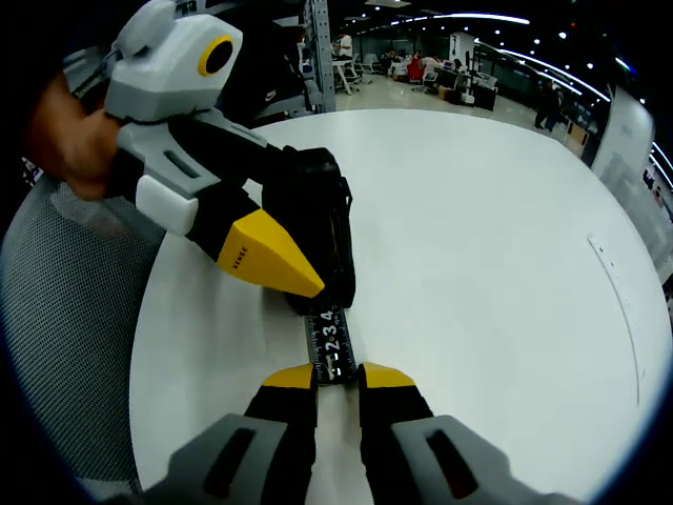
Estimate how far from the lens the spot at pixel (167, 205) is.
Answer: 2.8 in
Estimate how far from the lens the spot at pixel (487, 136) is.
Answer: 13.4 in
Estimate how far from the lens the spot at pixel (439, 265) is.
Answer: 6.5 in
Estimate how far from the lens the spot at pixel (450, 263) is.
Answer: 6.5 in
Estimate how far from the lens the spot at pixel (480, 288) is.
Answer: 5.8 in
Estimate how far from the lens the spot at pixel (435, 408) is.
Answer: 4.1 in
